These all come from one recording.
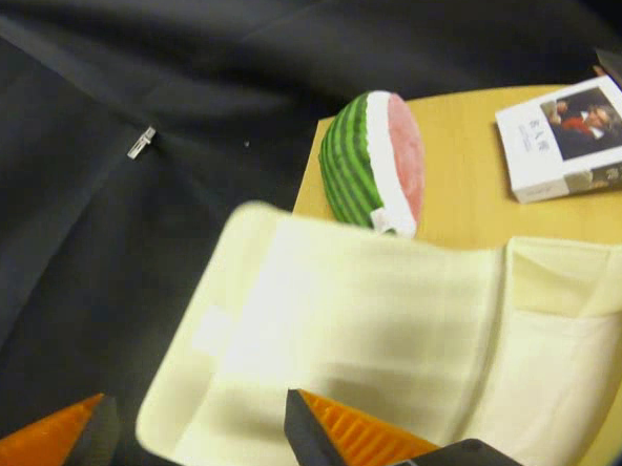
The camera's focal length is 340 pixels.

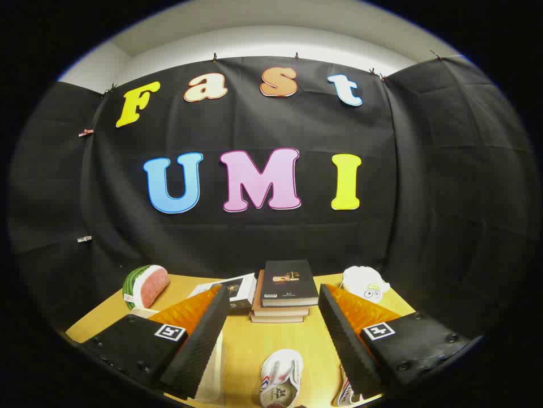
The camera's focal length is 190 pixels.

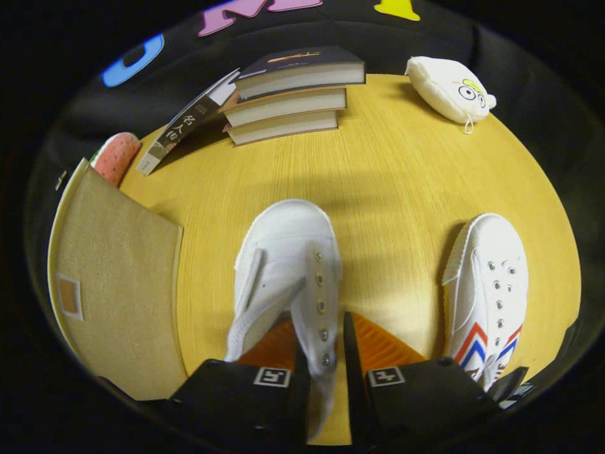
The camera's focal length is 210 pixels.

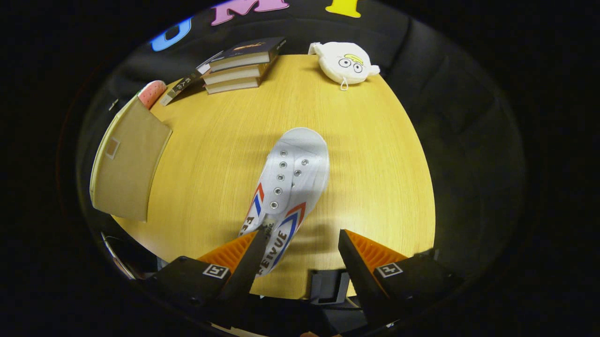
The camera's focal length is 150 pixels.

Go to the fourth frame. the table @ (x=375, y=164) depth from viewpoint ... 25 cm
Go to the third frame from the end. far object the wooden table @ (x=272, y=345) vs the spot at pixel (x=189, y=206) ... the spot at pixel (x=189, y=206)
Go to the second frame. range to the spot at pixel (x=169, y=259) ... 86 cm
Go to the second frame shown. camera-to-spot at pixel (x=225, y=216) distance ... 87 cm
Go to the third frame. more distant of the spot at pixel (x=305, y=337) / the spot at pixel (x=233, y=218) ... the spot at pixel (x=233, y=218)
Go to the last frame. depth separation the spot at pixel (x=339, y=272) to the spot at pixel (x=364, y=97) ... 15 cm
